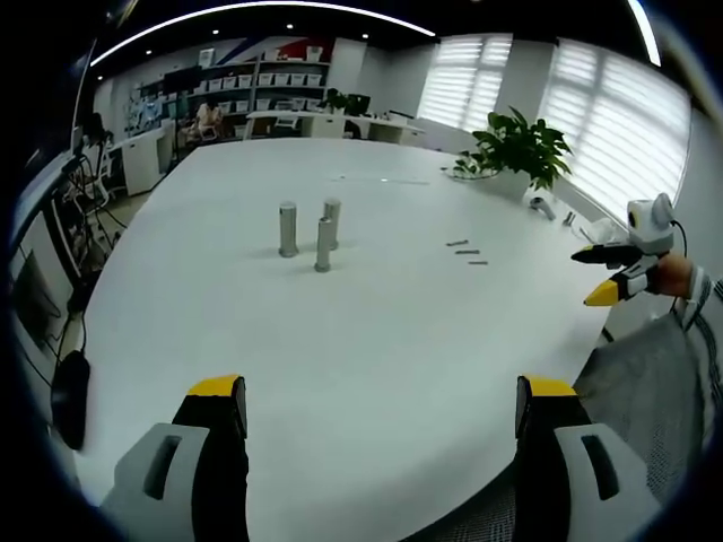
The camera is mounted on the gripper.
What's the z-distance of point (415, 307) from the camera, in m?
Roughly 0.253m from the viewpoint.
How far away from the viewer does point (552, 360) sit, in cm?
Its depth is about 22.3cm.
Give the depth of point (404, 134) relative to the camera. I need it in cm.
Looks like 281.7cm.
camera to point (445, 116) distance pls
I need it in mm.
Approximately 2978mm.
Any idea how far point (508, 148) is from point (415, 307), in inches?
roughly 30.5in
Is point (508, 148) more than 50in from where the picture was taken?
no
